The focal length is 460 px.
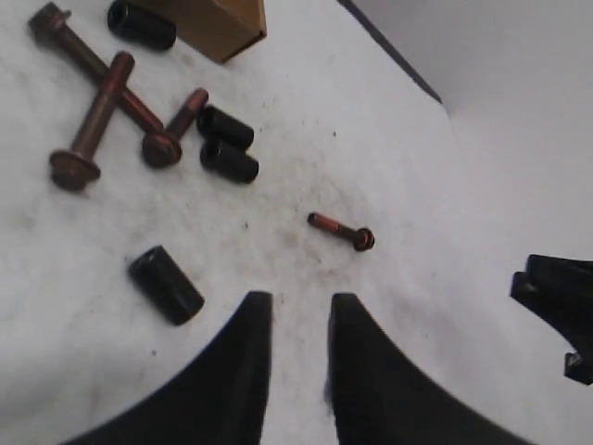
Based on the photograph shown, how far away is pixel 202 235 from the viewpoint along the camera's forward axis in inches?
9.81

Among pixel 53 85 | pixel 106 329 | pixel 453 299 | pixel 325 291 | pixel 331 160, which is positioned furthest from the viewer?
pixel 453 299

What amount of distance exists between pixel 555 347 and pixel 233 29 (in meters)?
0.67

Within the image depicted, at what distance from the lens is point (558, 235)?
70.7cm

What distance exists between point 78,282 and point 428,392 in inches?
6.15

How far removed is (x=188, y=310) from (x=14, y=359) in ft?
0.23

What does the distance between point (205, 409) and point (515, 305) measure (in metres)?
0.78

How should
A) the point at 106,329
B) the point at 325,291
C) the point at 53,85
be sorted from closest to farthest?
the point at 106,329
the point at 53,85
the point at 325,291

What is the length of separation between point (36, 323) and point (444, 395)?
0.497 ft

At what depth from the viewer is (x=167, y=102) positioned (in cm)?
26.6

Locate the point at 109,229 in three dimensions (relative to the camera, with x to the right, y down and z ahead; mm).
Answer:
(-84, 12, 205)

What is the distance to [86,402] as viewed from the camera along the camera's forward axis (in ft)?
0.56

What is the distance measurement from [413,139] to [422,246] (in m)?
0.19

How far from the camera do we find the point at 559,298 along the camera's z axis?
0.30 m

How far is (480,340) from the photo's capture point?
0.55m

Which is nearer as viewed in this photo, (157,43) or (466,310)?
(157,43)

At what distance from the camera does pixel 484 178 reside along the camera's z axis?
0.80 m

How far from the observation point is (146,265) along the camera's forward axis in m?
0.20

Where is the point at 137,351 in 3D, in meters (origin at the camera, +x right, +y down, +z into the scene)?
(-0.067, 0.063, 0.194)

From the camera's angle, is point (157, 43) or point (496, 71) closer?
point (157, 43)

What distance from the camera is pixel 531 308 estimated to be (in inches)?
12.32

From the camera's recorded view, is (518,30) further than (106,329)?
Yes

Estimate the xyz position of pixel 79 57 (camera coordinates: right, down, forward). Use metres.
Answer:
(-0.102, -0.068, 0.216)
